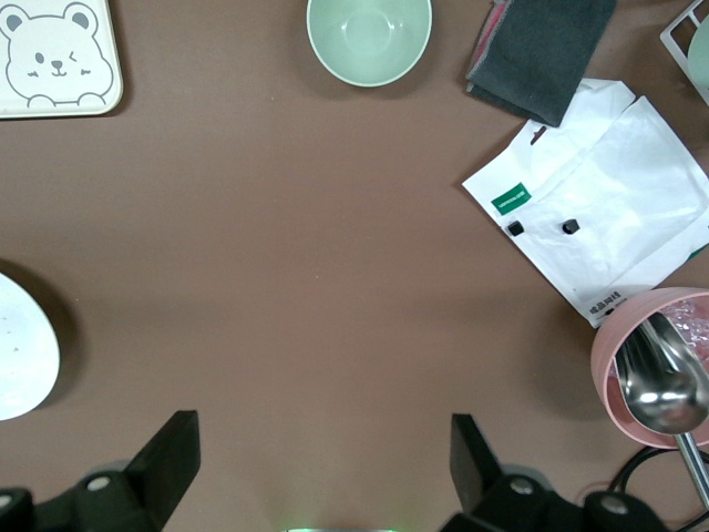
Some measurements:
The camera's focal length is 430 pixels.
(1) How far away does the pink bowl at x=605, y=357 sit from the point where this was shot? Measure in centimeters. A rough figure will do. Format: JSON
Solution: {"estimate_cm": 48}
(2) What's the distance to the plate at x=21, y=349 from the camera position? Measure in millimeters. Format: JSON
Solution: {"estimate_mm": 556}
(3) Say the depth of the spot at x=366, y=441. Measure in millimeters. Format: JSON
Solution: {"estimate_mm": 611}
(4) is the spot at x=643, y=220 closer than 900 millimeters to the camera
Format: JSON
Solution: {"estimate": true}
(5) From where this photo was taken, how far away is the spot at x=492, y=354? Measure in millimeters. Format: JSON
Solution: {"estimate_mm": 570}
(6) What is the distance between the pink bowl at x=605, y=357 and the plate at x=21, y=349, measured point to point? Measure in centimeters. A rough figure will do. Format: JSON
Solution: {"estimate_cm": 73}
